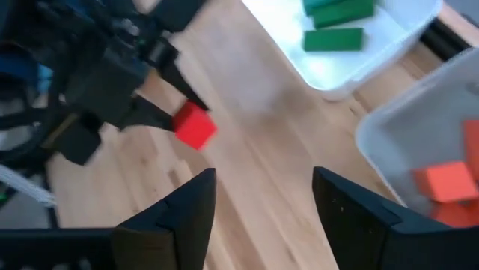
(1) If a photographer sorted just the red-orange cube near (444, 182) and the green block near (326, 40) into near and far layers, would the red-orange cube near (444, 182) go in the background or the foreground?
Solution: the foreground
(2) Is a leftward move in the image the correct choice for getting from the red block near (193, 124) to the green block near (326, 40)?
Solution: no
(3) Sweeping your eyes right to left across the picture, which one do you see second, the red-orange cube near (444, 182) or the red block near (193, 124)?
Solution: the red block
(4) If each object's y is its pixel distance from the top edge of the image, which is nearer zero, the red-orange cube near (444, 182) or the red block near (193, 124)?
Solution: the red block
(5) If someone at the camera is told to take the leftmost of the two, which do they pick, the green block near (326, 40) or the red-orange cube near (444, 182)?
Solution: the green block
